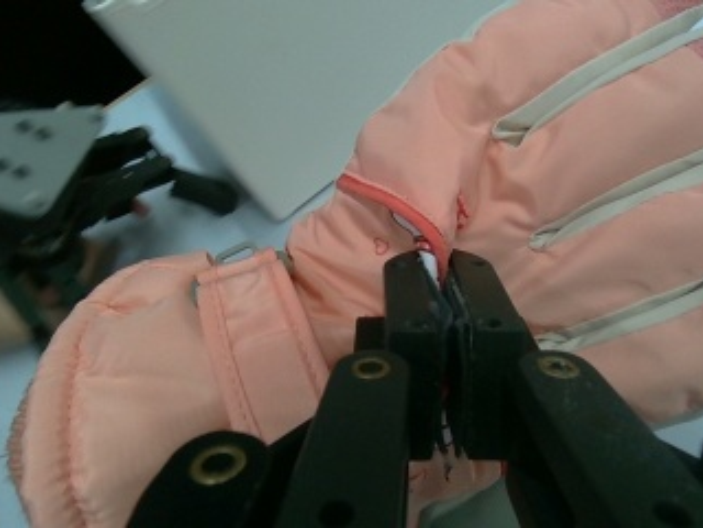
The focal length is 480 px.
Which object has the greater depth, point column 554, row 64 or point column 117, row 188?
Point column 117, row 188.
Of point column 295, row 210 and point column 82, row 115, which is a longer way from the camera?
Point column 295, row 210.
What depth does the camera see point column 99, row 238 at, in cm?
34.8cm.
Which has the lower depth value, point column 165, row 97 or point column 526, row 80?
Point column 526, row 80.
